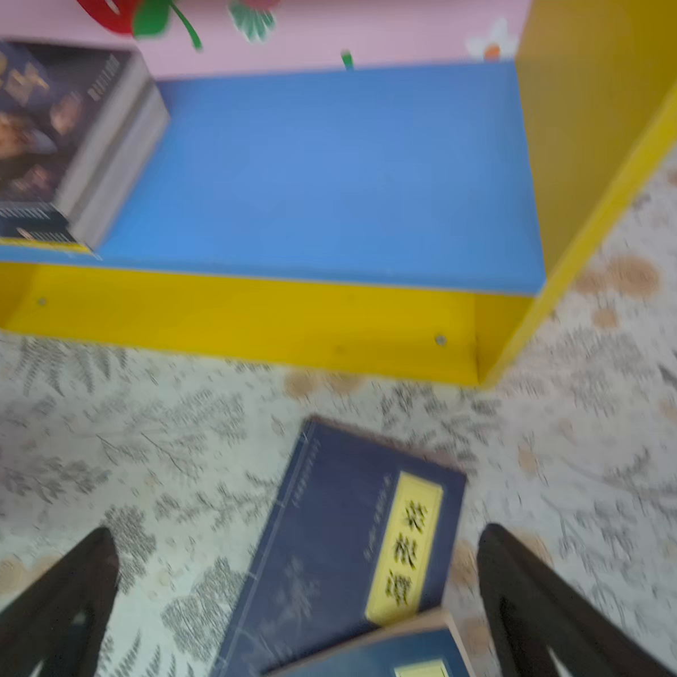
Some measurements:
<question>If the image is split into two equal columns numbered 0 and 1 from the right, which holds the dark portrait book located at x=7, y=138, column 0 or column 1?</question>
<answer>column 1</answer>
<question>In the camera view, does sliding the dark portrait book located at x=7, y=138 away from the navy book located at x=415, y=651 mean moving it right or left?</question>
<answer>left</answer>
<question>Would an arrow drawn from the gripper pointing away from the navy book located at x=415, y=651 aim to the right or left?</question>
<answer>left</answer>
